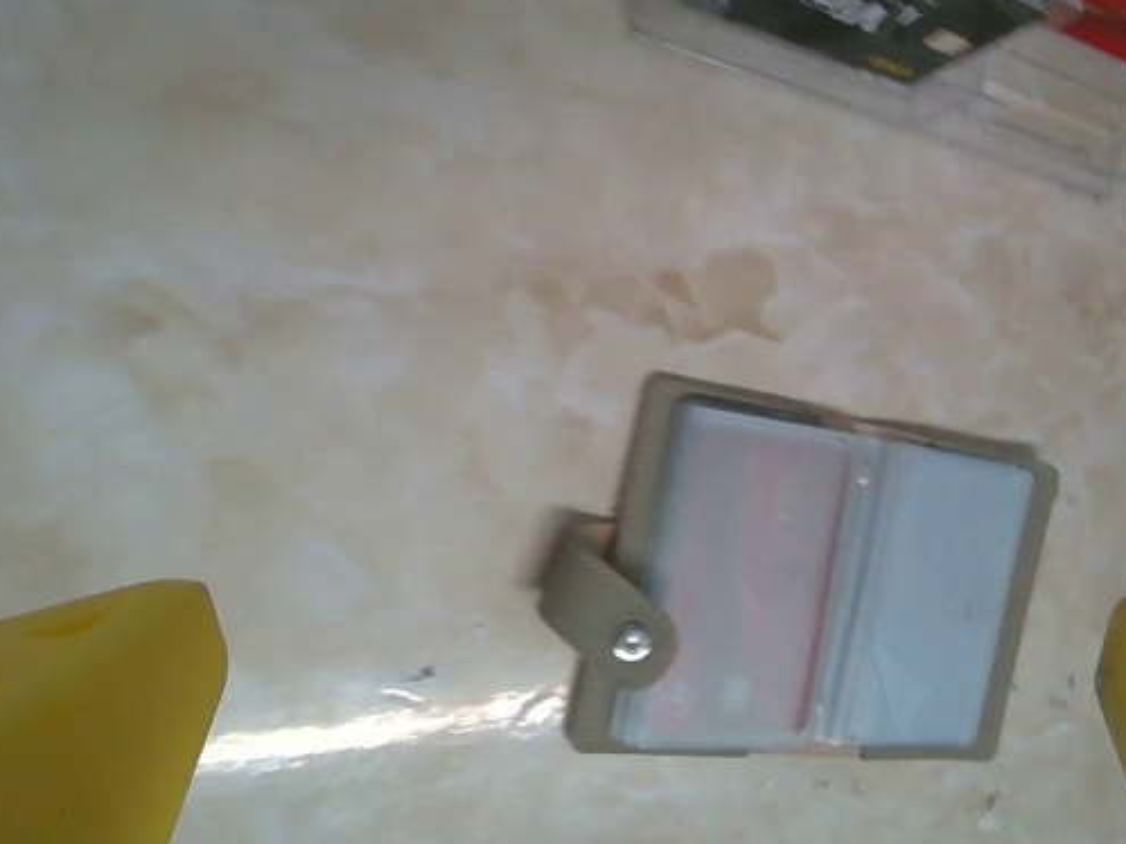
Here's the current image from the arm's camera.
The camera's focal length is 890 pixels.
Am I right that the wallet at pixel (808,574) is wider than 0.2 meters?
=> no
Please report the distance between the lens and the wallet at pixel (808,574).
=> Its depth is about 26.3 centimeters.
